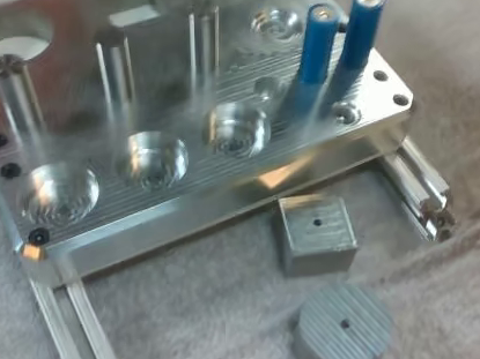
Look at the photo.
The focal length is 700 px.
Q: From where this photo was taken, how far away is the grey square block near (318, 244) (centimetres)? Leave out the unit.
A: 39.6
Q: How far away from the viewer does the grey ribbed disc near (344, 324) sit (centimetres)? Leave out the unit.
A: 37.2
Q: To pick up the grey square block near (318, 244), how wide is it across (centimetres)? Leave out the unit.
A: 4.2
